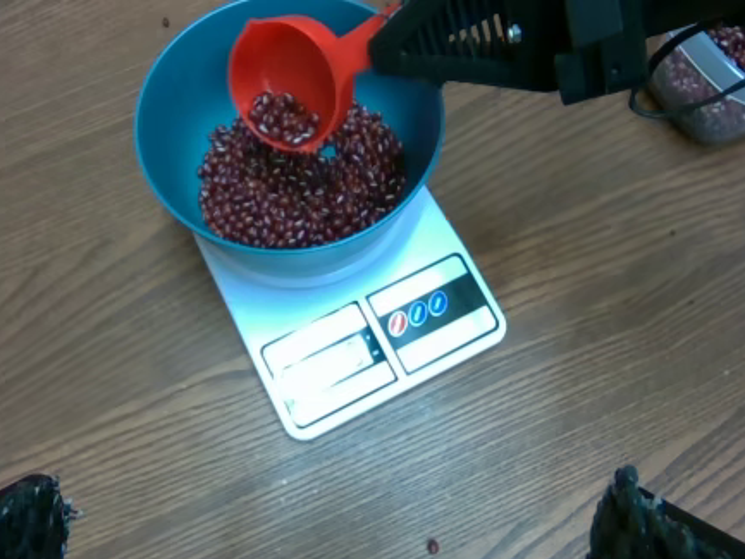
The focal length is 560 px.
1. Teleop check — nudging the hand 15 cm forward, would it still be short of the bowl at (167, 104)? (Y/N)
Y
2. Is the scoop less than 10 cm away from the gripper tips or not? (Y/N)
N
3. The scale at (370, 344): still ahead of the fingertips after they advance 36 cm in the direction they face? (Y/N)
N
4. left or right of the gripper, the bowl? Tell me briefly.
Left, no doubt.
5. sideways offset the scale vs gripper
Tell me briefly.
2.0 cm to the right, more or less.
